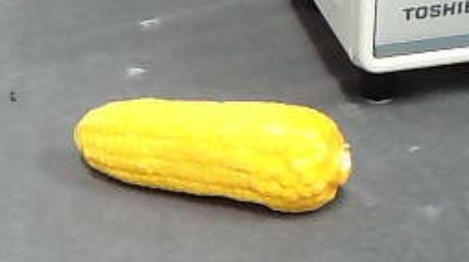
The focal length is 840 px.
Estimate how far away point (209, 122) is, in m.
0.370
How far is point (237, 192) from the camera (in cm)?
36.9
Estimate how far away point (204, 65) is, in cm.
51.6
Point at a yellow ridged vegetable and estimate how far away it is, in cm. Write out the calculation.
Location: (279, 157)
Opposite edges: (206, 193), (218, 102)
Size in the image = √((218 − 206)² + (193 − 102)²) = 92 px
Actual size ≈ 4.2 cm
Distance from the camera = focal length × actual size / size in the image = 840 × 4.2 / 92 = 38.3 cm
